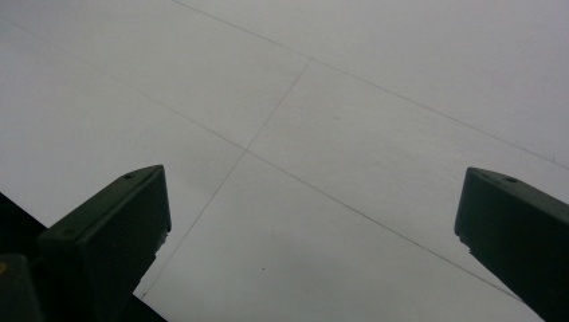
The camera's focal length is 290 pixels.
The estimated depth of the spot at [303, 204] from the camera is 0.184 m.
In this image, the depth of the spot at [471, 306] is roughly 0.157 m.
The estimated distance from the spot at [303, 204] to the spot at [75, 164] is 0.161 m.
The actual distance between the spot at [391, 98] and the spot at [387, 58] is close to 0.038 m.
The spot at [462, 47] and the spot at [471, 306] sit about 0.186 m from each other.
